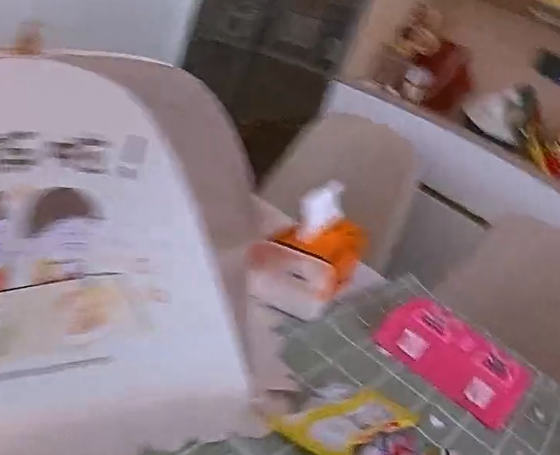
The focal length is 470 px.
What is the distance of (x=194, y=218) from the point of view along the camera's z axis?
1.197ft

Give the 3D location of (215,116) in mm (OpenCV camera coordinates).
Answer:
(-85, -148, 603)

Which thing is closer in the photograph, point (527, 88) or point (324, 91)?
point (527, 88)

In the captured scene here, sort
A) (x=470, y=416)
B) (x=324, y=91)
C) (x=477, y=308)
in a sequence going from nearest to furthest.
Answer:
(x=470, y=416) → (x=477, y=308) → (x=324, y=91)

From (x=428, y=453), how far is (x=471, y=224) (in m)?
0.962

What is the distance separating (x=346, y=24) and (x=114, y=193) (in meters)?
1.347

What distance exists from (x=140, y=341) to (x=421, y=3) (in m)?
1.577

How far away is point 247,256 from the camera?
517 mm

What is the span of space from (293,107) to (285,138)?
11.8 centimetres

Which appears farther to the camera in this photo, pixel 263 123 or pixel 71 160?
pixel 263 123

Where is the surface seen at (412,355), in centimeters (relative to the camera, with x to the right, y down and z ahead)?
(15.1, 14.3, 50.2)

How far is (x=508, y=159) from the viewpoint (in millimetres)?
1154

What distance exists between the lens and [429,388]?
473 millimetres

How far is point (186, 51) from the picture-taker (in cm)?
196.6

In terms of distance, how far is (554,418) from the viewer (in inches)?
18.87

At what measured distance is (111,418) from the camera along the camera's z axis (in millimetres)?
313

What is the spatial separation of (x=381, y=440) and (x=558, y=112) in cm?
133.2

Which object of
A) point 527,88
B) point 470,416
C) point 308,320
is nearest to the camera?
point 470,416

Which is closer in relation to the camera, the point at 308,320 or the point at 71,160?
the point at 71,160

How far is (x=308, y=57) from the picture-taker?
1.572 m

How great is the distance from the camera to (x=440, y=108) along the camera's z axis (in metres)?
1.506

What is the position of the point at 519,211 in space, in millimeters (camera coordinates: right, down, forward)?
(623, -70, 1132)

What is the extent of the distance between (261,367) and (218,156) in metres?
0.282
